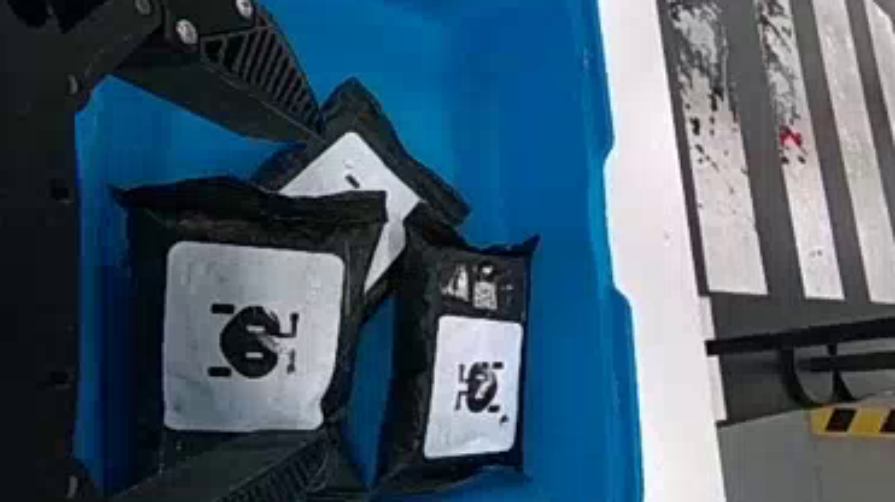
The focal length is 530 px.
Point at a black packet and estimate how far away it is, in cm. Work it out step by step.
Location: (454, 416)
Opposite edges: (448, 489), (468, 246)
Apparent span = sqrt((468 - 448)^2 + (489 - 246)^2) = 244 px
Physical span: about 12.3 cm
Depth = focal length * physical span / apparent span = 530 * 12.3 / 244 = 26.7 cm
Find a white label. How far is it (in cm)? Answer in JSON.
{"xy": [252, 298], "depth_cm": 18.6}
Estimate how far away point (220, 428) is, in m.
0.184
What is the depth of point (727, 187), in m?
2.031
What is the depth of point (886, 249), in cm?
301.5
